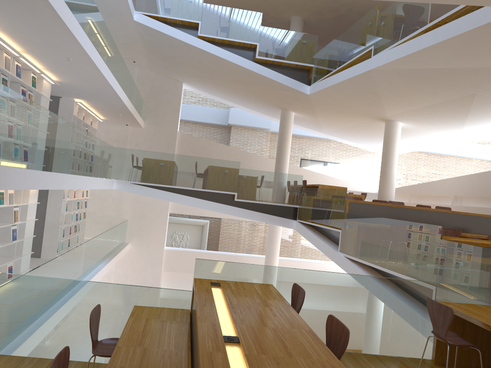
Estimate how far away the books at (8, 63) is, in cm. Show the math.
Edges: (7, 56), (7, 70)
Physical span ~ 22.1 cm
Apparent span = 70 - 56 = 14 px
Focal length ~ 430 px
Depth = focal length * physical span / apparent span = 430 * 22.1 / 14 = 678.8 cm
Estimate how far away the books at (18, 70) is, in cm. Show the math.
Edges: (18, 63), (18, 77)
Physical span ~ 22.7 cm
Apparent span = 77 - 63 = 14 px
Depth = focal length * physical span / apparent span = 430 * 22.7 / 14 = 697.2 cm
